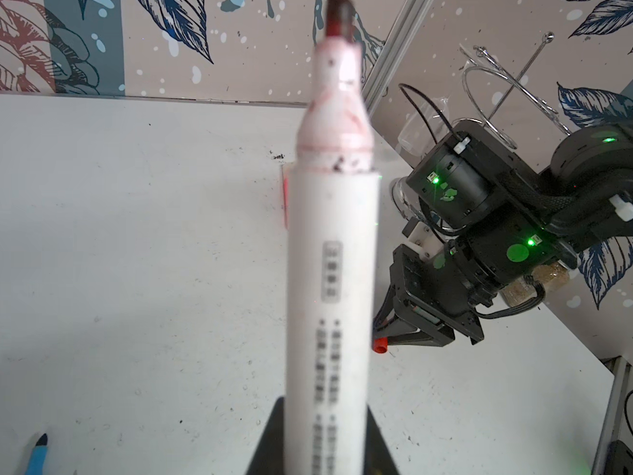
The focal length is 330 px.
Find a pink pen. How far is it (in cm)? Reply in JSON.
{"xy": [331, 178], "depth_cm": 5.0}
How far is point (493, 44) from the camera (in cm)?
63.5
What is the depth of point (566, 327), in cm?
57.5
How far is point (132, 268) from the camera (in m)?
0.318
